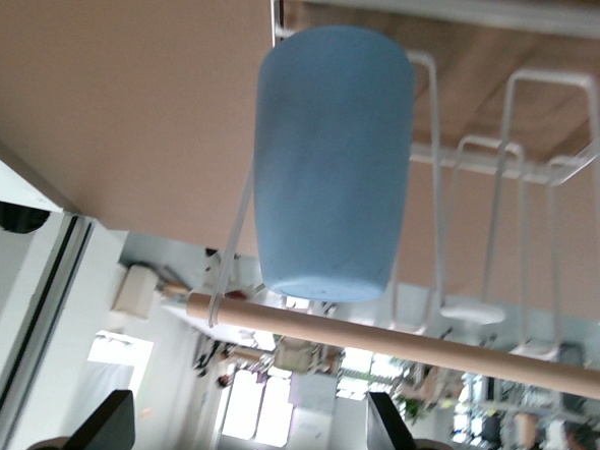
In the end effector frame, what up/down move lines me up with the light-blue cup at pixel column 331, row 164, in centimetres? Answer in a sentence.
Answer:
In the wrist view, the vertical jog that puts the tool tip in line with the light-blue cup at pixel column 331, row 164 is 9.7 centimetres up.
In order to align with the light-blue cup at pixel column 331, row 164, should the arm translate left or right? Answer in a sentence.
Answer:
The side of the gripper that the light-blue cup at pixel column 331, row 164 is on is the right.
